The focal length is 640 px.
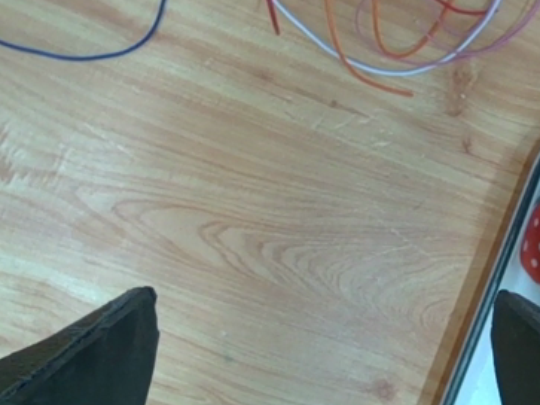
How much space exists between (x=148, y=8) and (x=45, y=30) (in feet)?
0.156

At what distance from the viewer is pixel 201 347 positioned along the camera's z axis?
1.102 feet

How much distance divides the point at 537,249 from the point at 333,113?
0.453 feet

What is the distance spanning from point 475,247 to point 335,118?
107 millimetres

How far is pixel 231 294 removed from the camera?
0.334 m

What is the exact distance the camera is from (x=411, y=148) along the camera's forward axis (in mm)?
336

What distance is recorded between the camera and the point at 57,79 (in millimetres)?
311

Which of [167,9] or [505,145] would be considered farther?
[505,145]

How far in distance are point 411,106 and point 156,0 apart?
0.447 feet

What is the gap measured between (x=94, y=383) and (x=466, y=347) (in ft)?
0.906

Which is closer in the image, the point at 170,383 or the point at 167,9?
the point at 167,9

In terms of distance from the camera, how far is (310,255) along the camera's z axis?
0.336 m

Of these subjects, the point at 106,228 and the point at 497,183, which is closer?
the point at 106,228

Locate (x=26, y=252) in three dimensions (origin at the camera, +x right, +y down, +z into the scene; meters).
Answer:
(-0.116, 0.024, 0.319)

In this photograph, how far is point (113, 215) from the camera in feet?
1.057

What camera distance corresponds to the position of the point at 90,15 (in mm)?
309

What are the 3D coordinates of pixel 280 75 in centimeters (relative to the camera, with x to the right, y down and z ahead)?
(0.6, -6.3, 32.3)

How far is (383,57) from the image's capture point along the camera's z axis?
0.328 meters

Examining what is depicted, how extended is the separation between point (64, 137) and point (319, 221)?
0.130 meters

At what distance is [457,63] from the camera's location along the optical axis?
333 mm

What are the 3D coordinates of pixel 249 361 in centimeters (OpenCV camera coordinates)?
(-1.0, 8.4, 34.0)
